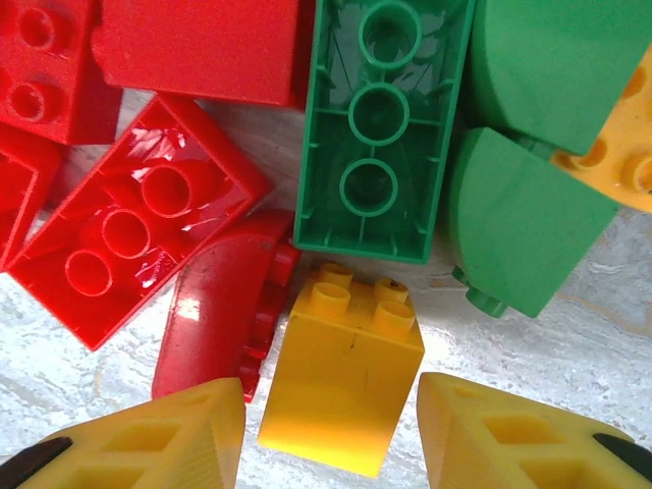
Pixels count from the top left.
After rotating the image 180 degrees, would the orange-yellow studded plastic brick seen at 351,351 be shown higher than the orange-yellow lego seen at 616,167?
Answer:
yes
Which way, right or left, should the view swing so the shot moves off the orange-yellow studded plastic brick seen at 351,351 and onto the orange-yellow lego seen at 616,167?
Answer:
right
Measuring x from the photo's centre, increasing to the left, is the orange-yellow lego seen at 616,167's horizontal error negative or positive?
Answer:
negative
